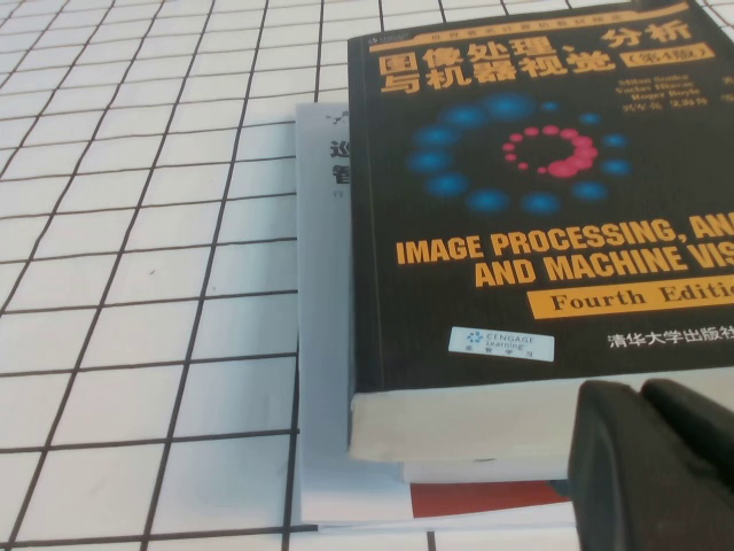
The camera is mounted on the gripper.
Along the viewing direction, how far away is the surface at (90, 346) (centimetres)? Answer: 33.5 cm.
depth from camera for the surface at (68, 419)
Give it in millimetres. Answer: 302 mm.
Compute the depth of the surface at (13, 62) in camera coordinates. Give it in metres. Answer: 0.597 m.
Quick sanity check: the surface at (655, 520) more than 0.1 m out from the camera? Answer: No.
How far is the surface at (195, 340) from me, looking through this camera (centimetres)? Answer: 33.2 cm.
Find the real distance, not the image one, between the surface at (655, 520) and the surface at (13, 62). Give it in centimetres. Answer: 65.4 cm.
